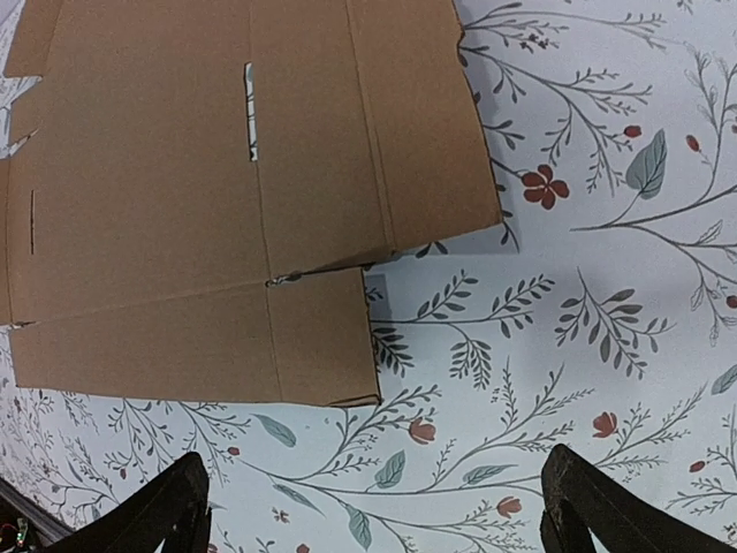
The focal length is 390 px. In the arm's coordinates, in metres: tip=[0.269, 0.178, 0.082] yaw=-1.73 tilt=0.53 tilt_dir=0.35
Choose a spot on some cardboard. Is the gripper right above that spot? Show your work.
Cardboard: pixel (150, 235)
Going straight down, the gripper lands at: (419, 399)
Gap right in the image ≈ -0.155 m
Gap up in the image ≈ 0.081 m
Image right, in the arm's axes = (cos(yaw), sin(yaw)) = (cos(-1.73), sin(-1.73)) = (-0.159, -0.987)
Image up, in the arm's axes = (-sin(yaw), cos(yaw)) = (0.987, -0.159)
Move = gap right × image right + gap up × image up = -0.155 × (-0.159, -0.987) + 0.081 × (0.987, -0.159) = (0.105, 0.140) m
Target = tip + move = (0.269, 0.178) + (0.105, 0.140) = (0.374, 0.318) m
Length of the move = √(0.105² + 0.140²) = 0.175 m
Lined up (within 0.02 m)? 0.175 ≥ 0.02, so no
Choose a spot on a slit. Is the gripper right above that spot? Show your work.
Slit: pixel (249, 66)
Going straight down, the gripper lands at: (419, 399)
Gap right in the image ≈ -0.085 m
Gap up in the image ≈ 0.170 m
Image right, in the arm's axes = (cos(yaw), sin(yaw)) = (cos(-1.73), sin(-1.73)) = (-0.159, -0.987)
Image up, in the arm's axes = (-sin(yaw), cos(yaw)) = (0.987, -0.159)
Move = gap right × image right + gap up × image up = -0.085 × (-0.159, -0.987) + 0.170 × (0.987, -0.159) = (0.181, 0.057) m
Target = tip + move = (0.269, 0.178) + (0.181, 0.057) = (0.450, 0.235) m
Length of the move = √(0.181² + 0.057²) = 0.190 m
Lined up (within 0.02 m)? 0.190 ≥ 0.02, so no
